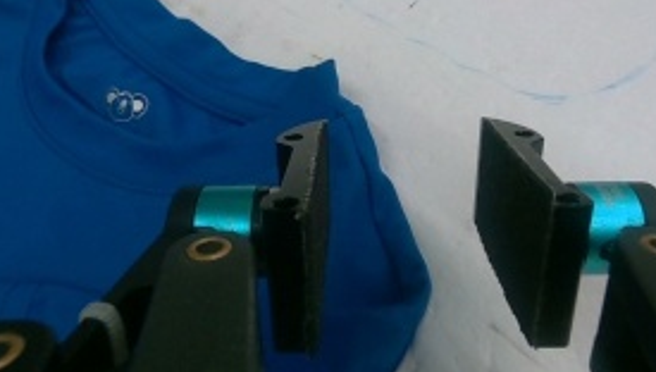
Estimate the distance that separates the small white logo @ 127,103 and the shirt @ 87,144. [m] Leave out the unit. 0.018
The white sheet @ 621,15 — depth (m)? Leave out the unit. 0.163
What's the z-distance of the shirt @ 87,144 from the camera (m)? Leave out the unit. 0.165
Distance of the spot at 153,79 from the lens (m)? Leave out the unit. 0.174
In this picture, how far from the camera is the spot at 599,339 (m)? Leave out the unit. 0.075
